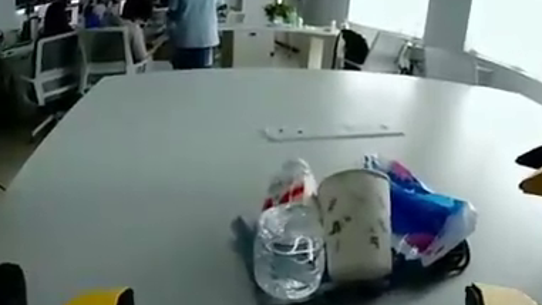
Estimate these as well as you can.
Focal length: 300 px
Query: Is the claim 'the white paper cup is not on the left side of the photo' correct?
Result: Yes.
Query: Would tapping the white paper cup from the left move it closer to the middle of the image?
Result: No.
